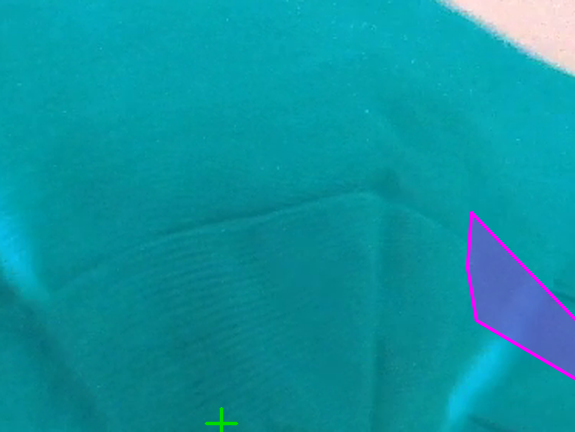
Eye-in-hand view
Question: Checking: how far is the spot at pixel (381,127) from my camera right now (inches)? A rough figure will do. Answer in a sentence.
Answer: From where the picture was taken, the spot at pixel (381,127) is about 9 inches away.

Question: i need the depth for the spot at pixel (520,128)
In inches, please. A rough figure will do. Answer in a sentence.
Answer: The spot at pixel (520,128) is at a depth of 9 inches.

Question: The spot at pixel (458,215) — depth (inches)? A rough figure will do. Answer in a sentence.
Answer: In camera coordinates, the spot at pixel (458,215) has a depth of 9 inches.

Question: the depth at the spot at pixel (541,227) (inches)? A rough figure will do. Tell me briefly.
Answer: The depth of the spot at pixel (541,227) is 9 inches.

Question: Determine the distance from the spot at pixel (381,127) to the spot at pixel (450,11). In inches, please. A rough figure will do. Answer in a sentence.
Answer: Measured in 3D, the distance from the spot at pixel (381,127) to the spot at pixel (450,11) is 3 inches.

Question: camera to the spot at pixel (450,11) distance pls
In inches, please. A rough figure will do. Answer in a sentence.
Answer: Seen from the camera, the spot at pixel (450,11) lies at a depth of 10 inches.

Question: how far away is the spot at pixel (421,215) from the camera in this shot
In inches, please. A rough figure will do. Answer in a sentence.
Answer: Seen from the camera, the spot at pixel (421,215) lies at a depth of 8 inches.

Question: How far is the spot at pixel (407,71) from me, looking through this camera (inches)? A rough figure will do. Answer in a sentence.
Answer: The camera is separated from the spot at pixel (407,71) by 10 inches.

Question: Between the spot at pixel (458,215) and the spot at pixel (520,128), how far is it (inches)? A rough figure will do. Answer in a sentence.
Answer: A straight line from the spot at pixel (520,128) to the spot at pixel (458,215) would be 2 inches long.

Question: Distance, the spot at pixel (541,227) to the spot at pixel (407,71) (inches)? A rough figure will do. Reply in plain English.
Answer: Straight-line distance, the spot at pixel (541,227) to the spot at pixel (407,71): 3 inches.

